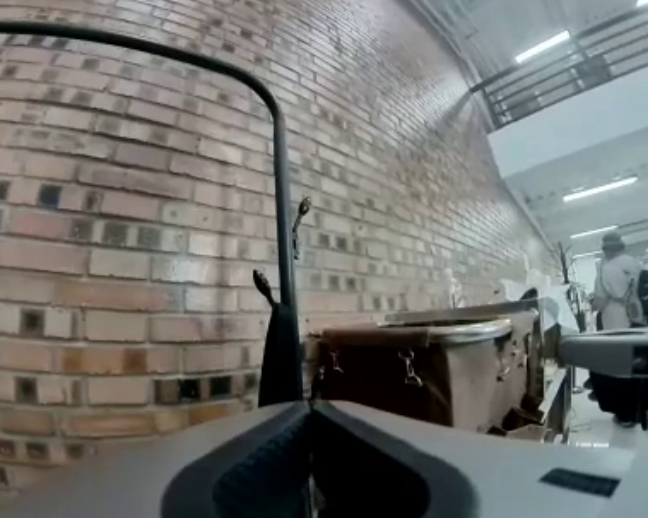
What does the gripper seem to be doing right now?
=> It isn't clear, but its jaws seem to be empty or just moving near a brown container with metal clips.
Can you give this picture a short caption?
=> Gripper's view beside a brick wall
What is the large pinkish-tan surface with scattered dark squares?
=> A brick wall
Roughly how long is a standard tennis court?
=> About 24 metres (78 feet)
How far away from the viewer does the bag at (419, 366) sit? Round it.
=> Roughly 41 cm
